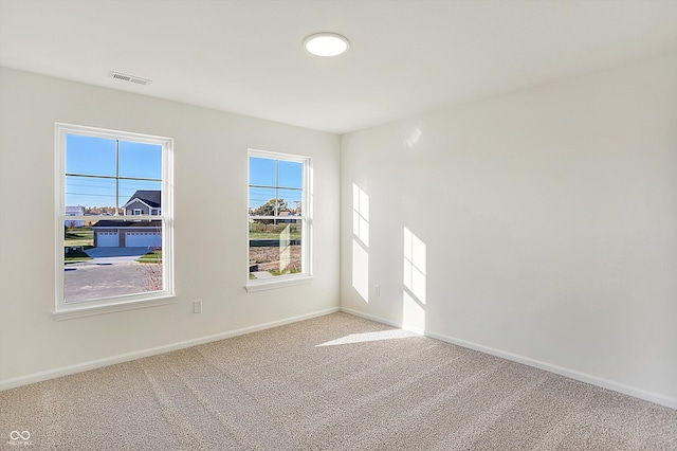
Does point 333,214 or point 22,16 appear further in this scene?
point 333,214

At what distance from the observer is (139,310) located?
136 inches

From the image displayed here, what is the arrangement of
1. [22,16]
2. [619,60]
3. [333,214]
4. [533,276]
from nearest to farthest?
1. [22,16]
2. [619,60]
3. [533,276]
4. [333,214]

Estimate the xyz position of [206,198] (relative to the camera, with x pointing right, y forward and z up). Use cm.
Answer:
(-137, 387, 28)

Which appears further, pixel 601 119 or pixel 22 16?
pixel 601 119

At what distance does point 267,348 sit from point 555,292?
8.82 ft

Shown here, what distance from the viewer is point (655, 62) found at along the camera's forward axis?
263 centimetres

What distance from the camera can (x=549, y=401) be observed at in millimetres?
2637

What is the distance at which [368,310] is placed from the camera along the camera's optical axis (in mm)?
4766

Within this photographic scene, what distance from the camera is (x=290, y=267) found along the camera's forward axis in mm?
4754

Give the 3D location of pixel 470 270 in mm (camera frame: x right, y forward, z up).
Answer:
(1305, 3682, -445)

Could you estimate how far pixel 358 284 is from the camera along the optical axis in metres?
4.89

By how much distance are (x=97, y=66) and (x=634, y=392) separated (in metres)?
4.65

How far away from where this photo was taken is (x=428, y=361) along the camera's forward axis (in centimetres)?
336

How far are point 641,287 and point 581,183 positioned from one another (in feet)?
2.86

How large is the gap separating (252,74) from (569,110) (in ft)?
8.46

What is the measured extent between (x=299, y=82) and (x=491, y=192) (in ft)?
6.66

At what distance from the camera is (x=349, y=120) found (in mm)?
4312

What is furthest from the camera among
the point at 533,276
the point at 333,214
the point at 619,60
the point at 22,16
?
the point at 333,214

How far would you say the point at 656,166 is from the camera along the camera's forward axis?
8.64 feet

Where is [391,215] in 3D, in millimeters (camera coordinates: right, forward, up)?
(637, 4434, 120)

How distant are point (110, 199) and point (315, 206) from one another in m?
2.31
